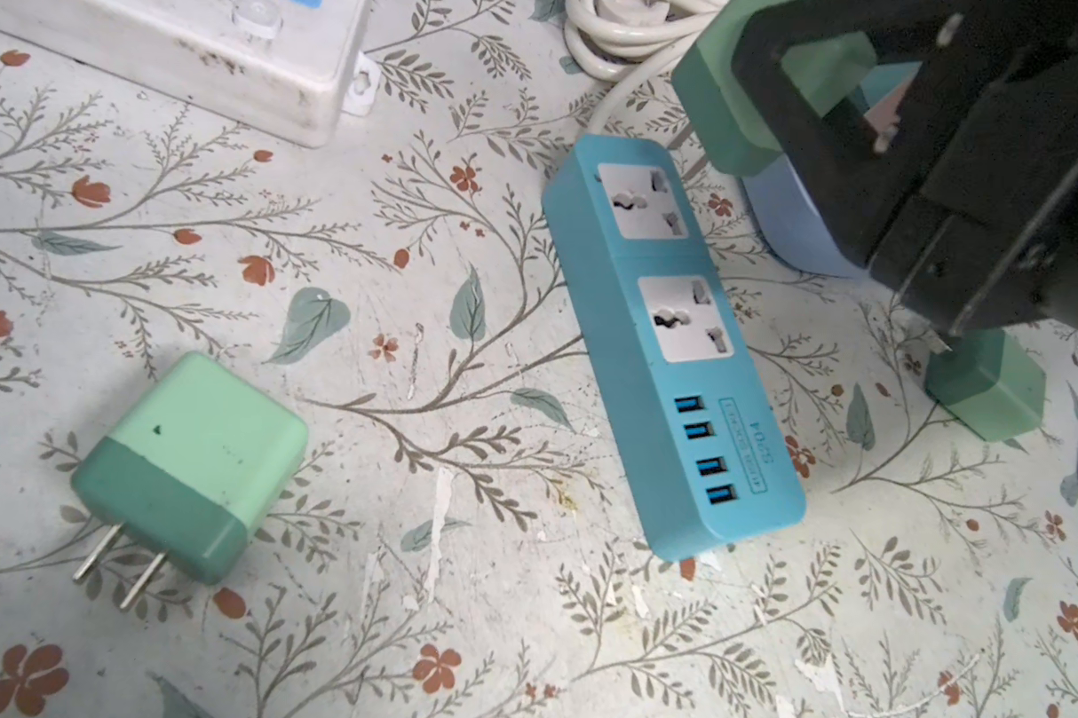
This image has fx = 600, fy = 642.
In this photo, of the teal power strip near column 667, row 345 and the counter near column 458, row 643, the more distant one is the teal power strip.
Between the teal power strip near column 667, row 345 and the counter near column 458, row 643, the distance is 12 centimetres.
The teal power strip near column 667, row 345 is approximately 6 centimetres in width.
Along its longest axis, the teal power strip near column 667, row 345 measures 16 centimetres.
